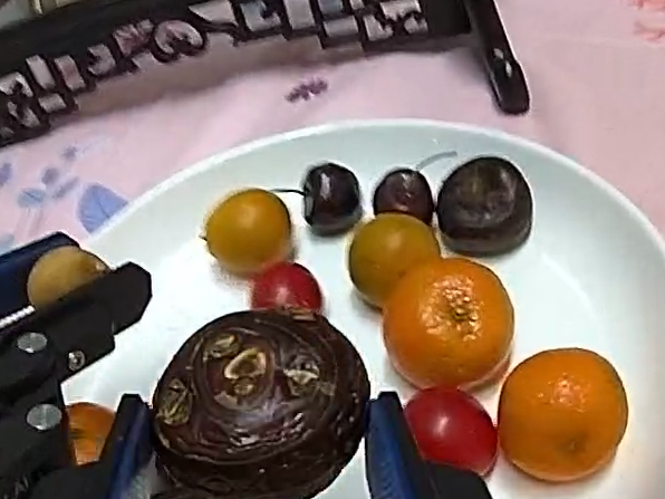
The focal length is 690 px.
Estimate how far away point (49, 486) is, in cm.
9.3
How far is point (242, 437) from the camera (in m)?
0.110
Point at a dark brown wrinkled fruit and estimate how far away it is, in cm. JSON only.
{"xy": [258, 428], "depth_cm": 11.1}
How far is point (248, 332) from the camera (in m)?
0.122
